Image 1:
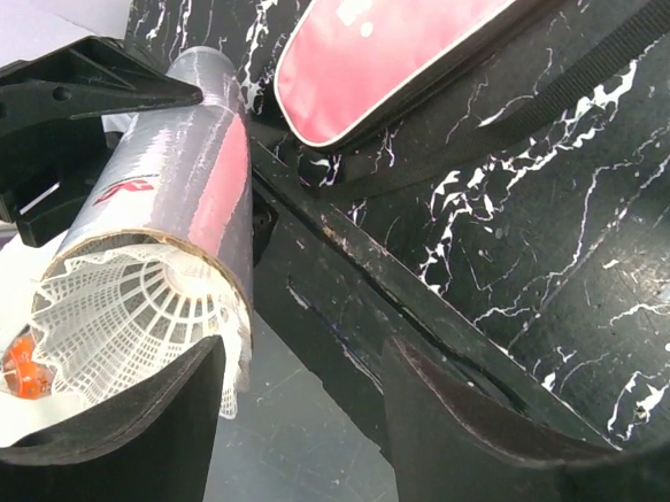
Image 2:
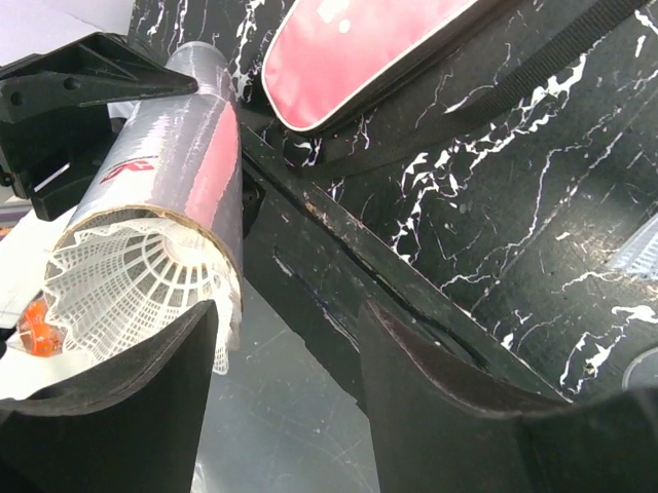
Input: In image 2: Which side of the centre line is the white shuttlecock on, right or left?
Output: left
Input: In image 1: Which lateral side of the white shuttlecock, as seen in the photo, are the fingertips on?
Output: right
